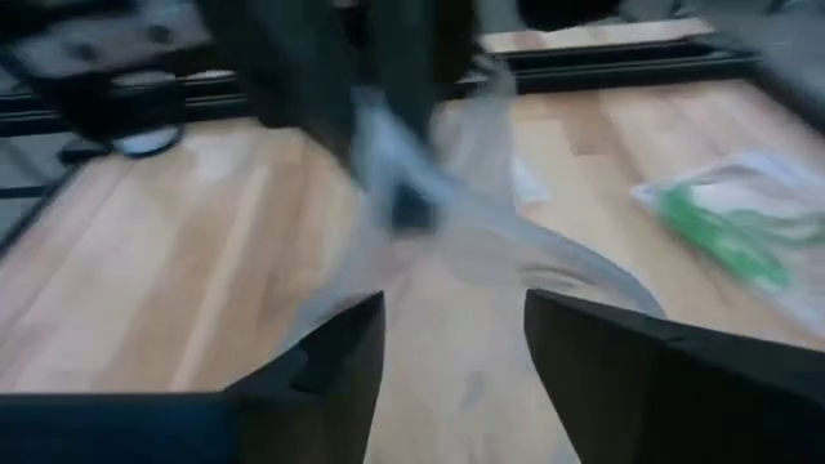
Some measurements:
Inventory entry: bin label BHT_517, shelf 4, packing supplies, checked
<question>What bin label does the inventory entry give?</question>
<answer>BHT_517</answer>
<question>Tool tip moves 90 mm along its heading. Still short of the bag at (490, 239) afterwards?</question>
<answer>Yep.</answer>
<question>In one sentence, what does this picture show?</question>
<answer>It shows a translucent plastic bag held up by a dark mechanism above a wooden table, with two dark gripper fingers in the foreground.</answer>
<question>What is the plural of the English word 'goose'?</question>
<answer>Geese</answer>
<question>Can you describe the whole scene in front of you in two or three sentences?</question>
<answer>My dark gripper fingers reach in from the bottom of the view over a light wooden tabletop, where a translucent, whitish plastic bag is being held up by another dark gripper or tool at the top. To the right lies a clear plastic package with something green in or on it. Dark rails run along the edges of the table, and much of the image is blurred.</answer>
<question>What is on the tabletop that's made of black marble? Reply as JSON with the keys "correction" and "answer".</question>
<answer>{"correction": "The tabletop is not black marble; it looks like light-coloured wood.", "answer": "A clear plastic package with something green lies on its right side."}</answer>
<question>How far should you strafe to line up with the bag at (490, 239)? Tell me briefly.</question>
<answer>Close to 48 mm to the right.</answer>
